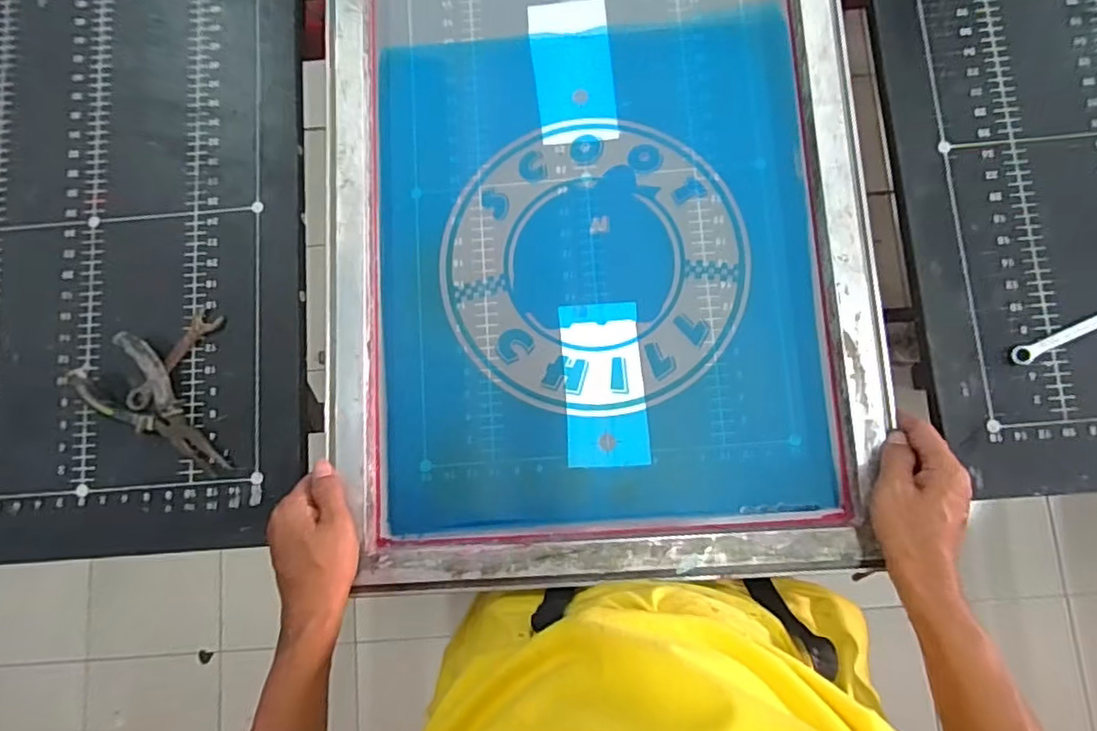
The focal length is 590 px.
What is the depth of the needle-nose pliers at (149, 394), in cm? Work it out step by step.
Edge pixels: (116, 334), (226, 472)
Real size across the view ≈ 15.4 cm
Size in pixels = √((226 − 116)² + (472 − 334)²) = 176 px
Distance = focal length × real size ÷ size in pixels = 590 × 15.4 ÷ 176 = 51.6 cm
